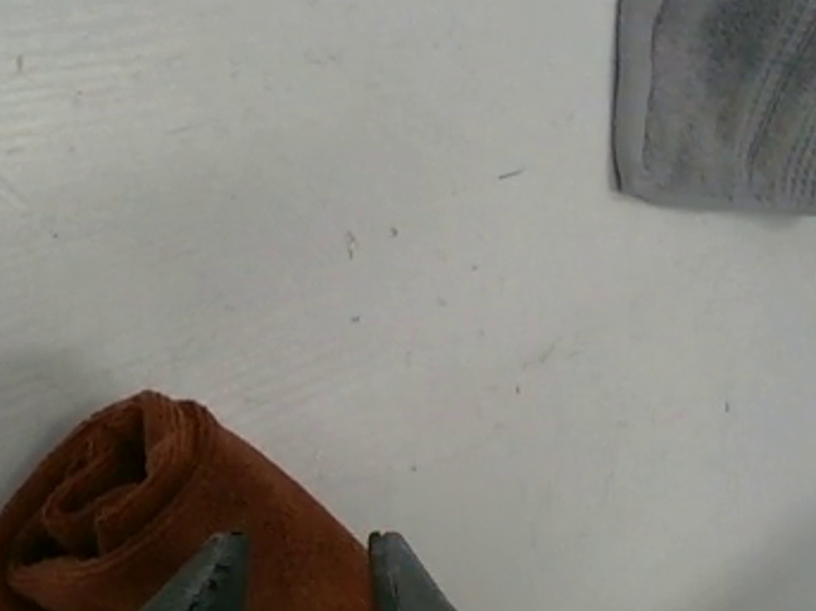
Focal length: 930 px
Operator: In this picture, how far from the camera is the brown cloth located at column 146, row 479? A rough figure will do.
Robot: 20 cm
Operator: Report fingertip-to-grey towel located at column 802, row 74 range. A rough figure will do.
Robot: 27 cm
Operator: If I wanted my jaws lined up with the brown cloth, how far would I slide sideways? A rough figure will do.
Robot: 4 cm left
